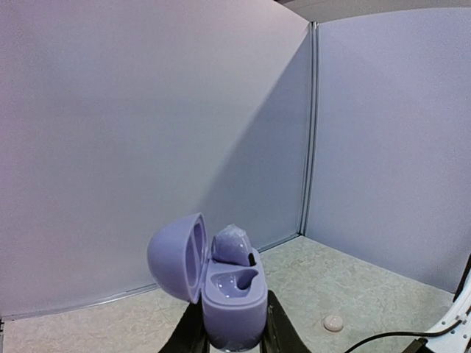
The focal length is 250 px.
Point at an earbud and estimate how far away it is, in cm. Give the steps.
Position in the image: (231, 248)
Edges: (212, 245), (250, 245)
Size in the image = 250 - 212 = 38 px
Real size ~ 1.4 cm
Distance from the camera = focal length * real size / size in the image = 250 * 1.4 / 38 = 9.2 cm
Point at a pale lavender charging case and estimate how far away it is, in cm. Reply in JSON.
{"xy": [232, 290], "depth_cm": 7.3}
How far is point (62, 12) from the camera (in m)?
0.393
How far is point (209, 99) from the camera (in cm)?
68.8
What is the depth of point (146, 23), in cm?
52.6
